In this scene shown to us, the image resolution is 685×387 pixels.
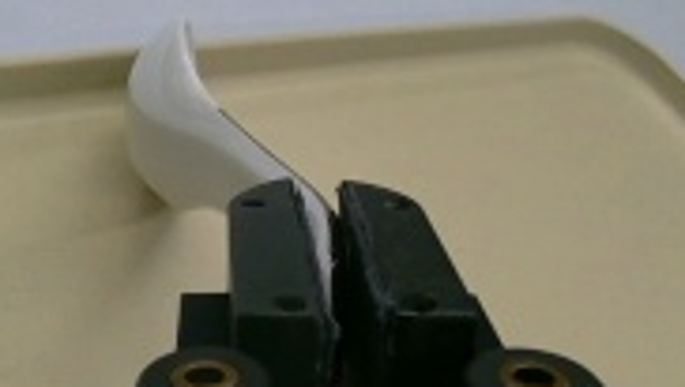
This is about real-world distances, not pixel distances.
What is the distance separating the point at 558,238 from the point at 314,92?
88mm

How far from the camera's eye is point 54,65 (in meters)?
0.192

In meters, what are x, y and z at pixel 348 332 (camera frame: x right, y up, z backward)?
(0.000, -0.016, -0.095)

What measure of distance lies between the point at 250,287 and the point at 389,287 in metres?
0.014

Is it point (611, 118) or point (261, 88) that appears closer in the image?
point (261, 88)

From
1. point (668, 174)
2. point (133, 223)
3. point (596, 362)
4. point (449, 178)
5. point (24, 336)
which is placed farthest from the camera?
point (668, 174)

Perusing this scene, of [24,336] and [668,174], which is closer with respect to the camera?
[24,336]

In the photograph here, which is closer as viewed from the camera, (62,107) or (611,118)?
(62,107)

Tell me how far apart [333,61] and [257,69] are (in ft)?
0.097

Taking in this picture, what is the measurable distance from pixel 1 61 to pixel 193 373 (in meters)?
0.136

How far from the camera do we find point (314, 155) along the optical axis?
231 millimetres

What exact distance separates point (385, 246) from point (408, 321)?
1.5 centimetres

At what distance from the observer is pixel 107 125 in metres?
0.200

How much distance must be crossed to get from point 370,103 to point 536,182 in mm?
61

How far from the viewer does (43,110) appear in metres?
0.192

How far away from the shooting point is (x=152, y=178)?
185 millimetres

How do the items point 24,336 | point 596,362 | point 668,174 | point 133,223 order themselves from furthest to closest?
point 668,174
point 596,362
point 133,223
point 24,336

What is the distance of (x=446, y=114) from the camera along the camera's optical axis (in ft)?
0.907

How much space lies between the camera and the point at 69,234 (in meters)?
0.175

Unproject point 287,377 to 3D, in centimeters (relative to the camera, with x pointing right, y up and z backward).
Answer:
(-0.6, -1.8, -8.0)

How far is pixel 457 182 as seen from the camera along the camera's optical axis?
0.255 m

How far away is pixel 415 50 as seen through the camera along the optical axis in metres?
0.284

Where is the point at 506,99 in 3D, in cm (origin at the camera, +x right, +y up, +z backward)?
(5.6, 3.3, -30.1)
